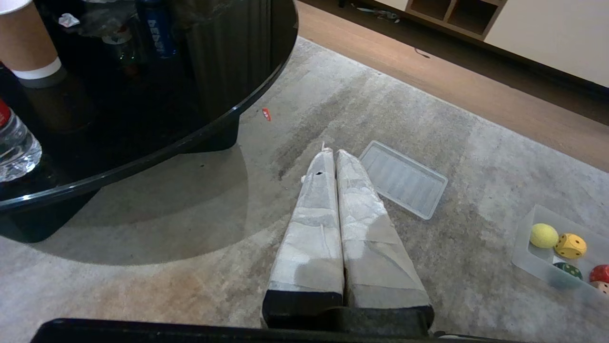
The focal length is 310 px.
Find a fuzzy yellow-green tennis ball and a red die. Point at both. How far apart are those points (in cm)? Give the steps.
Fuzzy yellow-green tennis ball: pixel (544, 235), depth: about 80.6 cm
Red die: pixel (599, 274), depth: about 77.8 cm
Offset in the image plane: about 15.0 cm
Depth offset = 80.6 - 77.8 = 2.8 cm
Distance = sqrt(offset in the image plane^2 + depth offset^2) = sqrt(15.0^2 + 2.8^2) = 15.3 cm
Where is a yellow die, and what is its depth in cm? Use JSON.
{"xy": [572, 247], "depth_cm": 80.1}
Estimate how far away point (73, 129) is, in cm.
37.8
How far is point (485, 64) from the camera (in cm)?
142.2
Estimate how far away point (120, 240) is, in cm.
74.5
